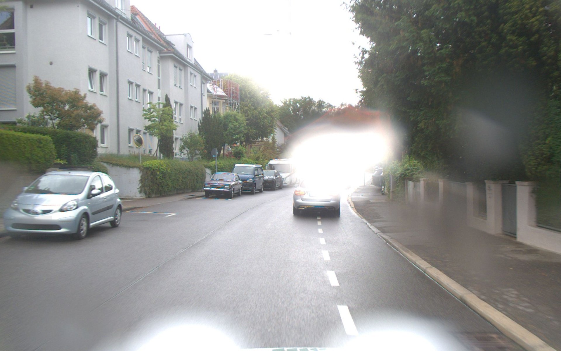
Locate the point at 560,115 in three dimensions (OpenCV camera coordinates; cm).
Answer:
(466, -92, 797)

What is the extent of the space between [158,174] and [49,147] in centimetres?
989

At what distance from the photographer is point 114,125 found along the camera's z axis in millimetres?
27653

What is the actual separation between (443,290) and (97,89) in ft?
79.1

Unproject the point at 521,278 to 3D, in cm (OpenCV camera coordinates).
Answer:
(336, 143, 672)

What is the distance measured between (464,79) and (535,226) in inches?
128

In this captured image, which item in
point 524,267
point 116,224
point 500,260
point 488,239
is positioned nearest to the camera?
point 524,267

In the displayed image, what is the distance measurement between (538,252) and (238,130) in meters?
35.1

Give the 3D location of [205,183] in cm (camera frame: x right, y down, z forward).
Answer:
(-574, 74, 3395)

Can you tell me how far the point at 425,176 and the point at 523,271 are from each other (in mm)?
14734

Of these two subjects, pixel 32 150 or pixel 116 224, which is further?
pixel 32 150

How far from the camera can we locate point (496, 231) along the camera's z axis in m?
11.3

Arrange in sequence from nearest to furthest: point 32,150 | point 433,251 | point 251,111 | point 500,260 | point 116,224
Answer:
point 500,260, point 433,251, point 116,224, point 32,150, point 251,111

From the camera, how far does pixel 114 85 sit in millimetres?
27629

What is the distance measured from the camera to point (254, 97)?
63740mm

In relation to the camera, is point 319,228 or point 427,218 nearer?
point 319,228

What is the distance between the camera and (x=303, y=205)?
54.2 feet

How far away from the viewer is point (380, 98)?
11181mm

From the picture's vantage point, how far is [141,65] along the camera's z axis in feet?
102

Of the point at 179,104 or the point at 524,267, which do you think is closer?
the point at 524,267

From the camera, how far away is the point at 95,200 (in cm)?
1121

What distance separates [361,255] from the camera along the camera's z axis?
9299mm

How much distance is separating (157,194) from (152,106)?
546 centimetres
